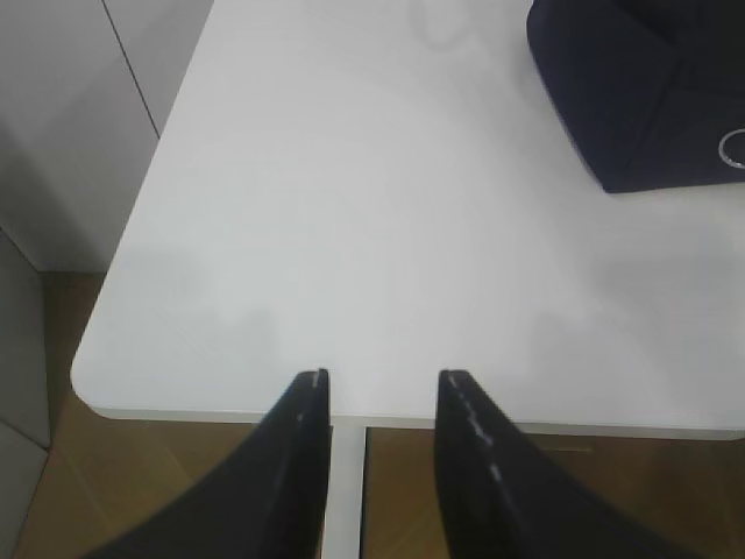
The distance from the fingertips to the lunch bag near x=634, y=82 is 342 mm.
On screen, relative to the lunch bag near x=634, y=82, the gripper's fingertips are lower.
